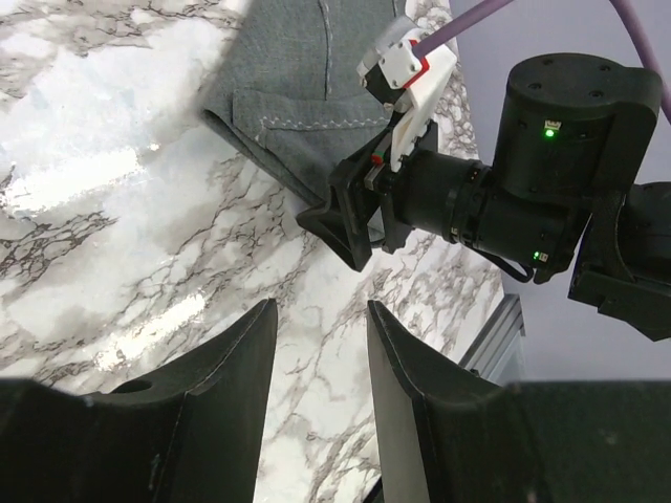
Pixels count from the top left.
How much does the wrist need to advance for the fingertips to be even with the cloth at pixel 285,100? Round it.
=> Approximately 23 centimeters
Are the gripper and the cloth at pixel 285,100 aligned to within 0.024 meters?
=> No
